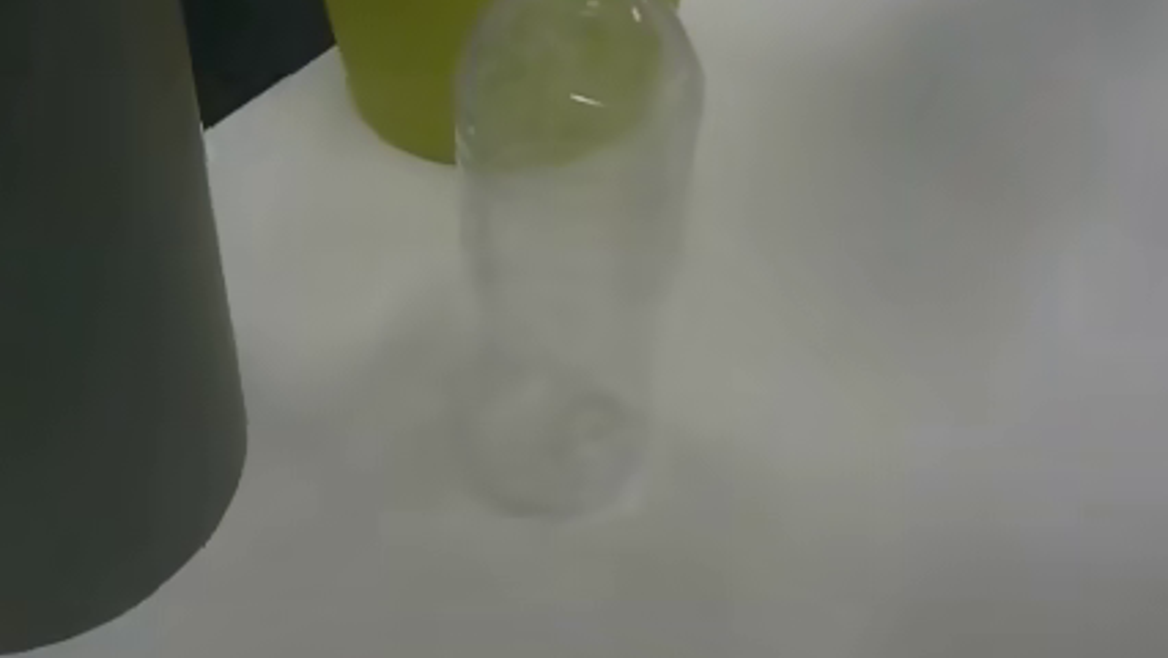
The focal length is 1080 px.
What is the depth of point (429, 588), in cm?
35.6
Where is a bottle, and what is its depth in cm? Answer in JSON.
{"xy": [571, 206], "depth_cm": 26.9}
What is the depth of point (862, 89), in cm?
53.2
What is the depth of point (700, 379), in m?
0.41
